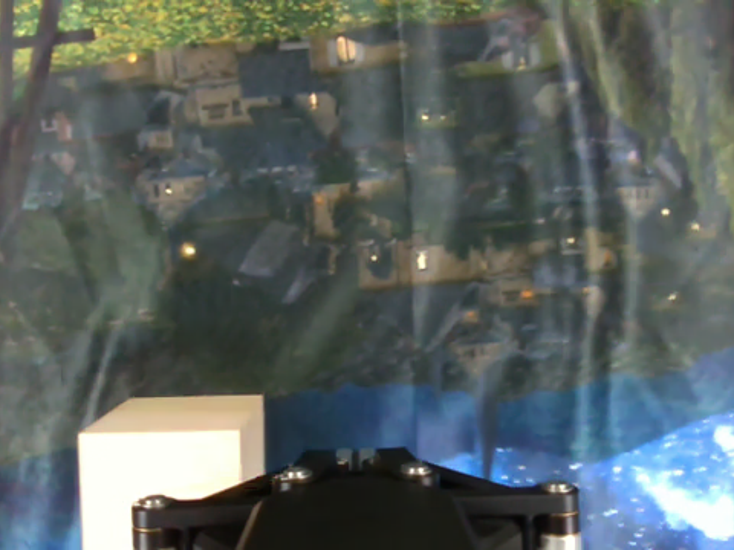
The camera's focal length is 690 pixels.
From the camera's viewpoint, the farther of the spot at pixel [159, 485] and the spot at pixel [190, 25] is the spot at pixel [190, 25].
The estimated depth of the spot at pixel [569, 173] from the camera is 30.8 cm.
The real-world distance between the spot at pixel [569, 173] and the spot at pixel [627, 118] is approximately 3.5 cm.
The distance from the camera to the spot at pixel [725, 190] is 31.0 cm.
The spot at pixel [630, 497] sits 31.8 cm from the camera.
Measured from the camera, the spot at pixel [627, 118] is 30.8 cm away.
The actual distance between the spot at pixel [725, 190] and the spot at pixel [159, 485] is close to 26.9 cm.
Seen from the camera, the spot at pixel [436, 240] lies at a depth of 31.0 cm.
